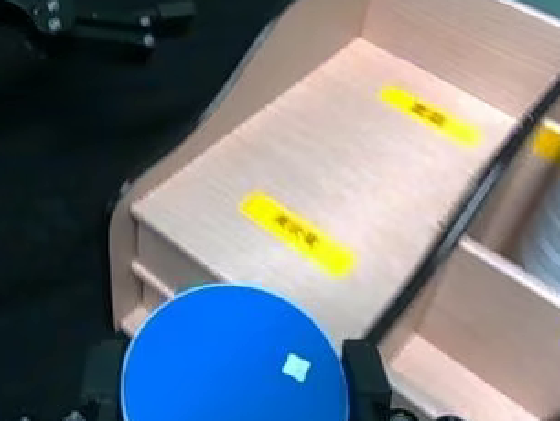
Input: What is the true 3D distance from the surface at (55, 26) to the surface at (390, 295)? Spell it out.
Output: seven inches
Input: What is the true 3D distance from the surface at (77, 249) to the surface at (8, 61)? Spell it out.
Output: seven inches
Input: What is the true 3D distance from the surface at (226, 249) to the surface at (328, 205)? Spell it out.
Output: two inches
Input: Tell me if the surface at (77, 249) is nearer to the camera than 8 inches. Reply YES or NO.
Output: NO
Input: What is the depth value of the surface at (183, 189)? Spell it out.
Output: twelve inches
Input: Identify whichever of the surface at (8, 61) and the surface at (226, 249) lies farther from the camera.
Output: the surface at (8, 61)
Input: Tell me the distance from the viewpoint to the surface at (55, 26). Spell it out.
Output: twelve inches
Input: What's the distance to the surface at (390, 295) from the camera position? Spell it out.
Output: eleven inches
